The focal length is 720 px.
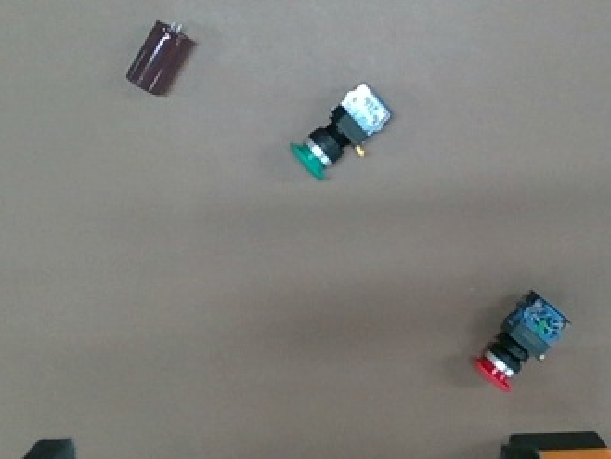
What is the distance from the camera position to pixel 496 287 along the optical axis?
585 mm

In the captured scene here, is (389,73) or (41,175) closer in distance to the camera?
(389,73)

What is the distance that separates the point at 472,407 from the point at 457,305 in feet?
0.297

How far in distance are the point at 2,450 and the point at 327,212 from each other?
1.161ft

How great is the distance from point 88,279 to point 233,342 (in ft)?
0.431

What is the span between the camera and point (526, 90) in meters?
0.553

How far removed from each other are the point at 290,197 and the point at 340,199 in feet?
0.133

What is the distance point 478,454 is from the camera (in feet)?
2.014

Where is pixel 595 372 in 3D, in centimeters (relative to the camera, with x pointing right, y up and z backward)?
(24.2, -11.9, -59.2)

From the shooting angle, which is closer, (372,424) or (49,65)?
(49,65)

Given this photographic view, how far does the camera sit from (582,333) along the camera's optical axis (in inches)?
23.10

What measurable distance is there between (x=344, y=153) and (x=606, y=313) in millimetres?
252

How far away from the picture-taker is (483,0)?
54.2 cm

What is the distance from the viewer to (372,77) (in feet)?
1.837

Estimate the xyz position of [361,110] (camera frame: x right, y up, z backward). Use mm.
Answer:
(43, 90, -540)

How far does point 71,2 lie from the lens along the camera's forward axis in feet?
1.859

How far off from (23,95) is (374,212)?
0.298 meters

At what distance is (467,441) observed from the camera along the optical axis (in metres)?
0.612

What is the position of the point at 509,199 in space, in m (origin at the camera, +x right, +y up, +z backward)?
(0.165, 0.024, -0.570)

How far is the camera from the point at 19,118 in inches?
23.12

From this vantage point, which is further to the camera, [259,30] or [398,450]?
[398,450]
